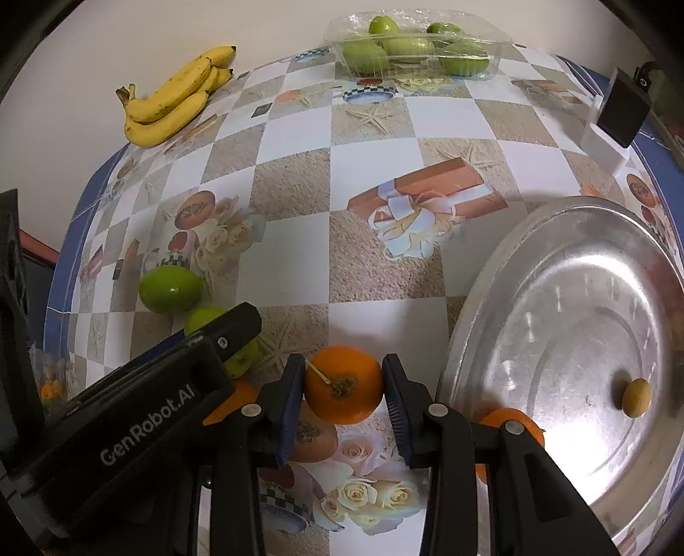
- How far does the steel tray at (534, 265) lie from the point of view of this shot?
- Looks like 11.5 centimeters.
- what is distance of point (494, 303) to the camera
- 10.8 centimeters or so.
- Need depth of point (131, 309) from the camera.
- Roughly 20.2 centimeters from the viewpoint.
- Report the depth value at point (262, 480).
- 13.1 centimeters, roughly.
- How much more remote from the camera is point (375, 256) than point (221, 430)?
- Roughly 9.0 centimeters.
